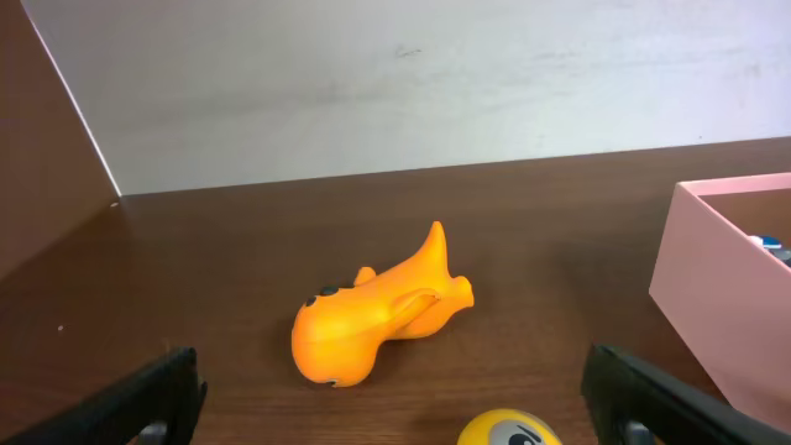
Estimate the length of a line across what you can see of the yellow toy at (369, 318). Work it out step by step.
Real span: about 12.7 cm
Edges: (297, 363), (448, 271)
Span in the image = sqrt((448 - 297)^2 + (363 - 271)^2) = 177 px
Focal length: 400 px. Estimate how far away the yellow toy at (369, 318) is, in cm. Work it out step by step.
Depth = focal length * real span / span in the image = 400 * 12.7 / 177 = 28.7 cm
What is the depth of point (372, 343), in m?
0.276
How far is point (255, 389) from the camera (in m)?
0.301
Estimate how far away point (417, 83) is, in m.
0.556
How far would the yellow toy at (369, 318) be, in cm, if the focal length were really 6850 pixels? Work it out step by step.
Depth = focal length * real span / span in the image = 6850 * 12.7 / 177 = 491.5 cm
